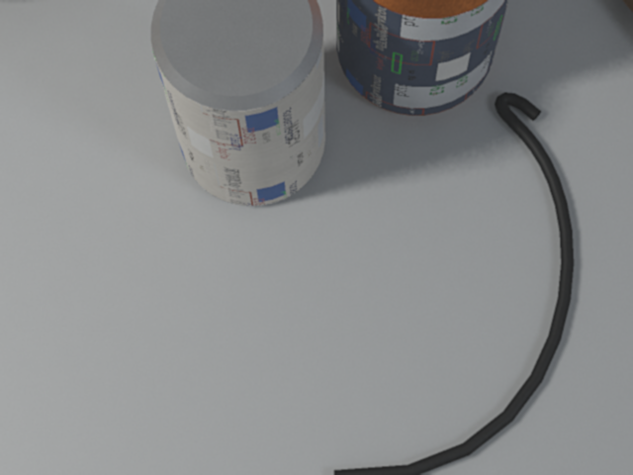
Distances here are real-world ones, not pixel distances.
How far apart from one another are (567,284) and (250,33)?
7.46 inches

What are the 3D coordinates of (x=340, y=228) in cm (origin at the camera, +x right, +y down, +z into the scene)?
(1.1, -0.4, 64.7)

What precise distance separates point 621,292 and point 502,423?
81mm

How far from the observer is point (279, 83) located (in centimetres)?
53.7

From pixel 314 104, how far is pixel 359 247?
9.1cm

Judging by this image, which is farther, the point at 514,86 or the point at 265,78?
the point at 514,86

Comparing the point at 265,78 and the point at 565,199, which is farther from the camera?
the point at 565,199

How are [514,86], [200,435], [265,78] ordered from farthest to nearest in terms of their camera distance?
[514,86] → [200,435] → [265,78]

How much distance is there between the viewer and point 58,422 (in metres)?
0.62

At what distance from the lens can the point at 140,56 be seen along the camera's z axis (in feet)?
2.21

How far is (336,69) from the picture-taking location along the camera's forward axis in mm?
670

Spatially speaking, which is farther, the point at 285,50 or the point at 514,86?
the point at 514,86

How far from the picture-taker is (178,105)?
55.9cm

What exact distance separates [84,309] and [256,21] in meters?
0.17

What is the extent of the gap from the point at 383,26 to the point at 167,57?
94 mm

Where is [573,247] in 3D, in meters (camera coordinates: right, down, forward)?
(0.114, 0.005, 0.639)

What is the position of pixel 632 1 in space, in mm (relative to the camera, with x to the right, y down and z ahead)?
(146, -109, 661)

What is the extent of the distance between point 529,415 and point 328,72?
0.600ft

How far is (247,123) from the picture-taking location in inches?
21.67

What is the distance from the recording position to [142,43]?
0.68 metres

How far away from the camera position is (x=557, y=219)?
64.4cm

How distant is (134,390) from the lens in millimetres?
627

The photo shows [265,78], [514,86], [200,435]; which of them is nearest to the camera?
[265,78]
